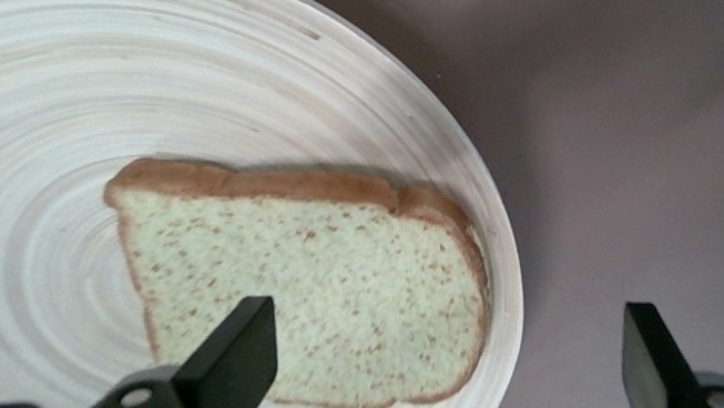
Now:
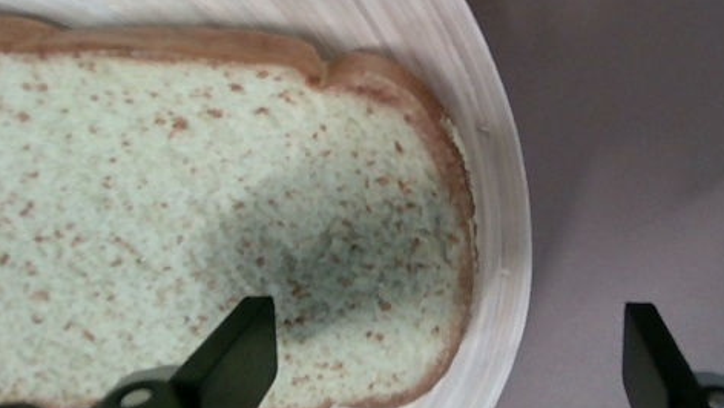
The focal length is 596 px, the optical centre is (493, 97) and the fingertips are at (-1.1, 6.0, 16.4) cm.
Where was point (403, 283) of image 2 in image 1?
[443, 325]
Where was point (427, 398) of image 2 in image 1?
[456, 396]
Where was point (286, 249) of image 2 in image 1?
[371, 306]
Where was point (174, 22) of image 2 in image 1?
[297, 164]
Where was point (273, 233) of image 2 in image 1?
[364, 296]
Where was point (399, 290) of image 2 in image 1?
[441, 329]
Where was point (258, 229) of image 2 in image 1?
[354, 294]
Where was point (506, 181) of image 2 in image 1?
[507, 262]
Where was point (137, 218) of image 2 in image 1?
[279, 288]
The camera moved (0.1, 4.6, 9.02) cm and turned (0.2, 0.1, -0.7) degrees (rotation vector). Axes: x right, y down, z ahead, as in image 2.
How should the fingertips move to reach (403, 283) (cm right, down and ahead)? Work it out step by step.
Same point in image 1: (443, 325)
Lens distortion: small
Corrected for the turn = (443, 325) rotated by (-0.2, -0.1, 0.7) degrees = (439, 327)
Parallax in y = 327 − 283 = 44 px
Pixels from centre = 327 − 97 = 230 px
Depth = (focal length × move down − pixels from centre × move ahead) / parallax = (596 × 4.6 − 230 × 9.02) / 44 = (2741.6 − 2074.6) / 44 = 667 / 44 = 15.2 cm
Right of the camera = (x − centre x) × depth / focal length = (403 − 493) × 15.2 / 596 = -2.3 cm
Down from the camera = (y − centre y) × depth / focal length = (283 − 97) × 15.2 / 596 = 4.7 cm
From the fingertips = (right, down, depth) − fingertips = (-2.3, 4.7, 15.2) − (-1.1, 6.0, 16.4) = (-1.2, -1.3, -1.2) cm
Would closing now pinch that exact spot? maybe
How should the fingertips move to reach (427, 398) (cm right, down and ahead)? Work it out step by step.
Same point in image 1: (456, 396)
Lens distortion: small
Corrected for the turn = (456, 396) rotated by (-0.2, -0.1, 0.7) degrees = (451, 398)
Parallax in x = 451 − 427 = 24 px
Pixels from centre = 451 − 493 = -42 px
Depth = (focal length × move right − pixels from centre × move ahead) / parallax = (596 × 0.1 − (-42) × 9.02) / 24 = (59.6 − (-378.84)) / 24 = 438.44 / 24 = 18.3 cm
Right of the camera = (x − centre x) × depth / focal length = (427 − 493) × 18.3 / 596 = -2.0 cm
Down from the camera = (y − centre y) × depth / focal length = (398 − 97) × 18.3 / 596 = 9.2 cm
From the fingertips = (right, down, depth) − fingertips = (-2.0, 9.2, 18.3) − (-1.1, 6.0, 16.4) = (-0.9, 3.2, 1.9) cm
Would closing now pinch that exact spot? no
